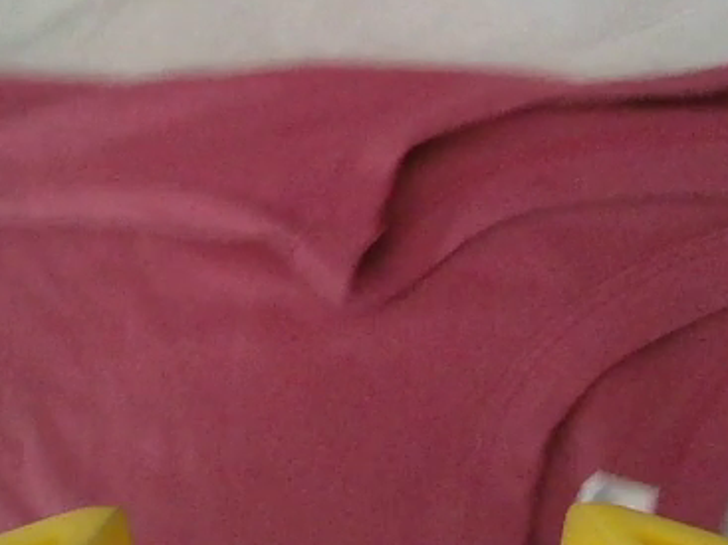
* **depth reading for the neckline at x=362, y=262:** 0.237 metres
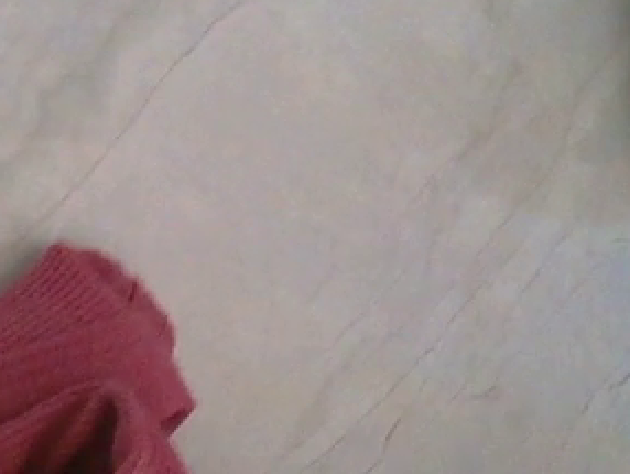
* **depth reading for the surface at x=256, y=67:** 0.209 metres
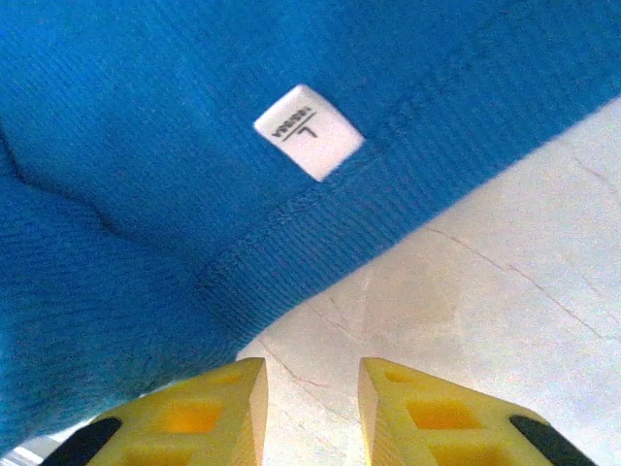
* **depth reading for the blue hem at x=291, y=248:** 0.085 metres
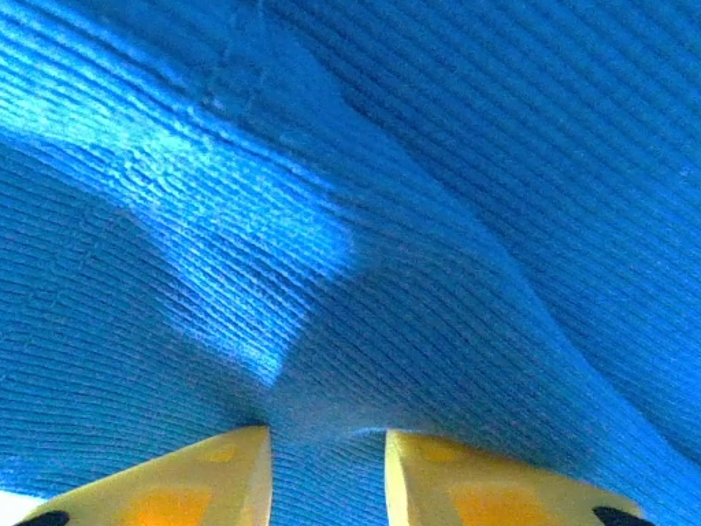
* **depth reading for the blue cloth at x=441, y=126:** 0.062 metres
